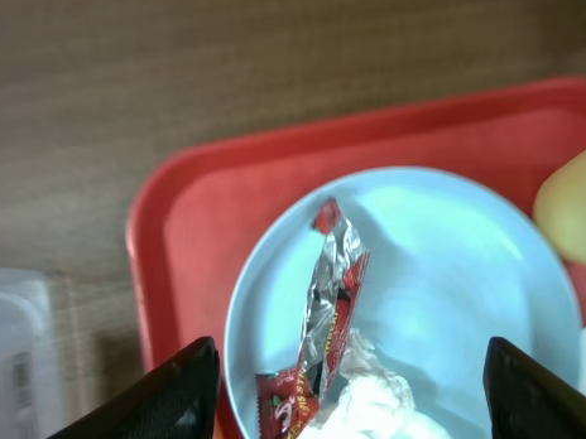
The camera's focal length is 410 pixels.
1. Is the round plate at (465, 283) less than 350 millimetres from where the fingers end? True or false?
True.
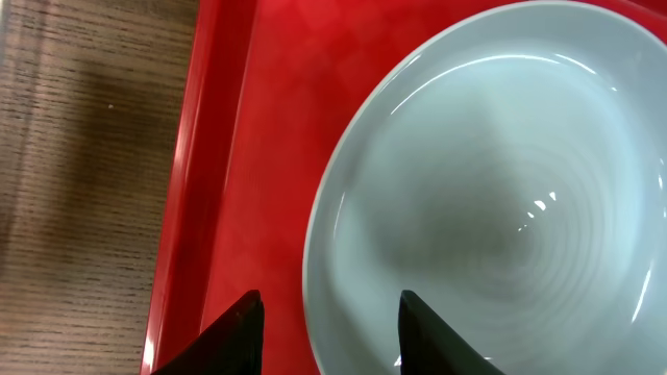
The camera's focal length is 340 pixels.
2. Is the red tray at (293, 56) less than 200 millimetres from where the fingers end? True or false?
True.
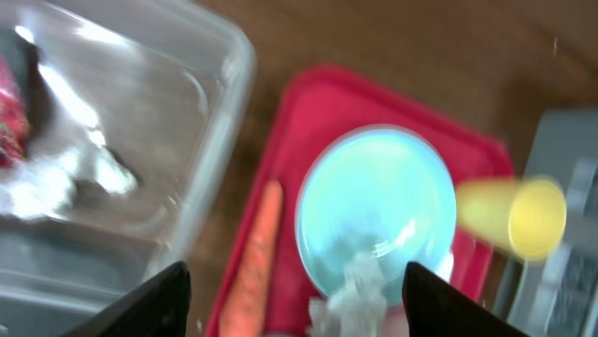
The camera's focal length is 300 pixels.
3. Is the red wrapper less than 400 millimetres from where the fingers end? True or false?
True.
